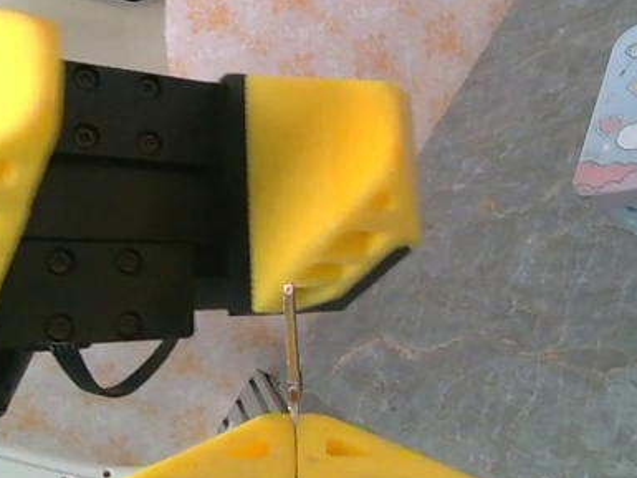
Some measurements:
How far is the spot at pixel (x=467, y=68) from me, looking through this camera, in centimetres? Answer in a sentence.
Looking through the camera, the spot at pixel (x=467, y=68) is about 80.2 cm away.
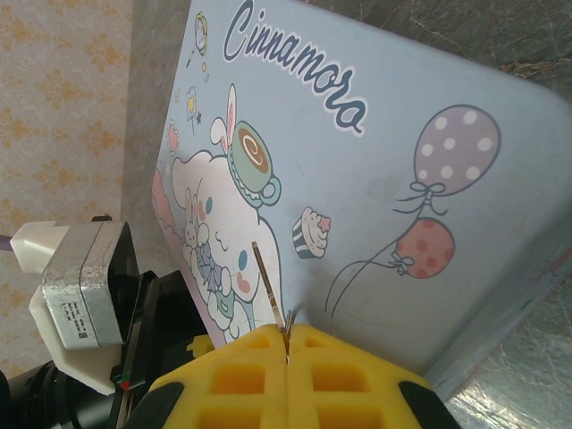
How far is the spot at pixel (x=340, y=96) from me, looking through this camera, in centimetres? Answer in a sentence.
Looking through the camera, the spot at pixel (x=340, y=96) is about 9.1 cm away.
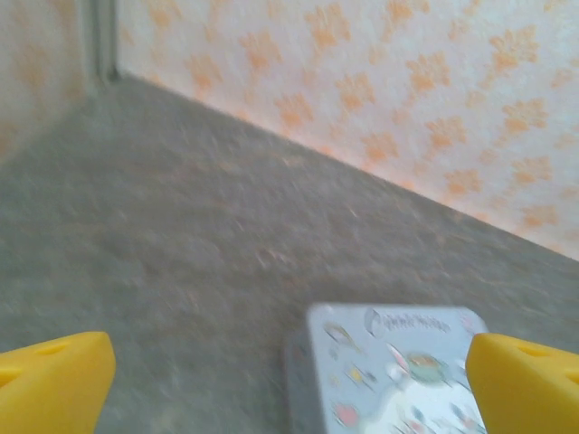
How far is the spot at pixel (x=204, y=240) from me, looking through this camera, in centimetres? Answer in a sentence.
Looking through the camera, the spot at pixel (x=204, y=240) is about 37.6 cm away.
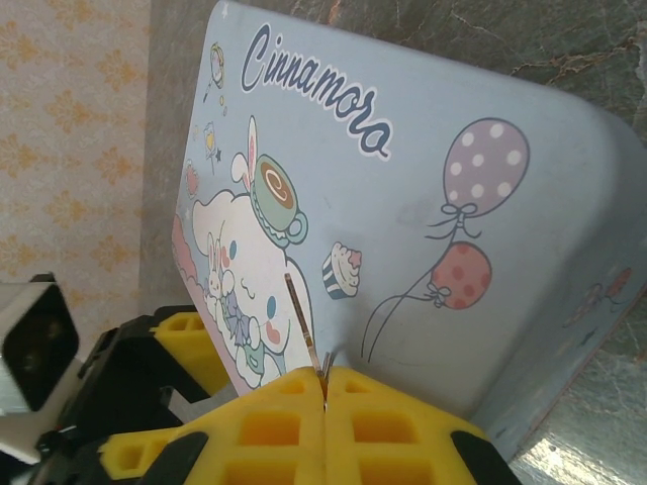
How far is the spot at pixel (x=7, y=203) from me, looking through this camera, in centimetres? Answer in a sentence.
Looking through the camera, the spot at pixel (x=7, y=203) is about 54.7 cm away.
